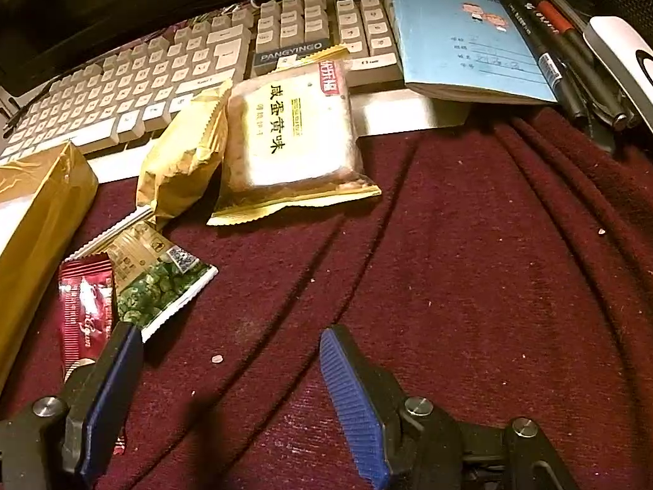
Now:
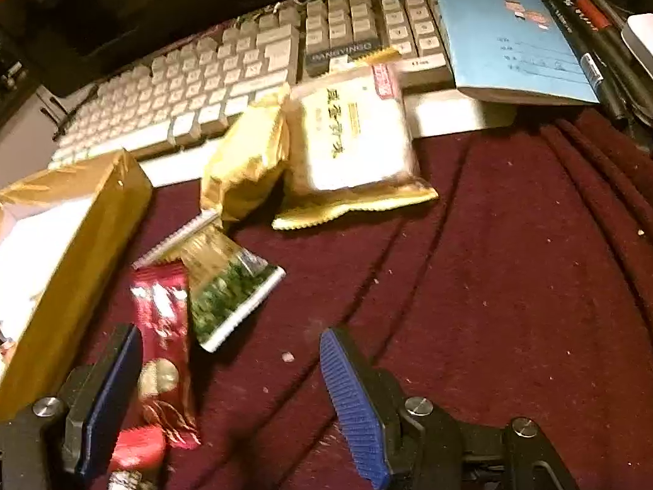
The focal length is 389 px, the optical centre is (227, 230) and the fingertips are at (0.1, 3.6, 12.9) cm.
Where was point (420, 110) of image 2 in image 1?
[368, 110]
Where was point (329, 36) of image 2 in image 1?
[280, 36]
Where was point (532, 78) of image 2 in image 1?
[487, 77]
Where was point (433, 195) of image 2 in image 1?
[377, 192]
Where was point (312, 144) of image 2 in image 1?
[251, 140]
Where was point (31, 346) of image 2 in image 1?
out of view
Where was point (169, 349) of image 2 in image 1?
[92, 348]
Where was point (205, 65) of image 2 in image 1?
[154, 64]
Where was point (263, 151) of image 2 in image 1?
[198, 144]
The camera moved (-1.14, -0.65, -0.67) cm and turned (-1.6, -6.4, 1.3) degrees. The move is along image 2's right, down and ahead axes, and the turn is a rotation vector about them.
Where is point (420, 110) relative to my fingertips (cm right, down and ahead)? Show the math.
Match in image 1: (368, 110)
Lens distortion: too large to triangulate
Estimated depth ~ 19.8 cm
Right of the camera ~ 11.2 cm
Down from the camera ~ -6.9 cm
From the fingertips = (right, down, depth) - fingertips = (11.2, -6.9, 19.8) - (0.1, 3.6, 12.9) = (11.1, -10.5, 6.9) cm
Between the fingers? no
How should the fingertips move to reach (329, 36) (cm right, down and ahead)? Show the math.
Match in image 1: (280, 36)
Lens distortion: too large to triangulate
Estimated depth ~ 25.0 cm
Right of the camera ~ 7.4 cm
Down from the camera ~ -14.1 cm
From the fingertips = (right, down, depth) - fingertips = (7.4, -14.1, 25.0) - (0.1, 3.6, 12.9) = (7.3, -17.7, 12.1) cm
Between the fingers? no
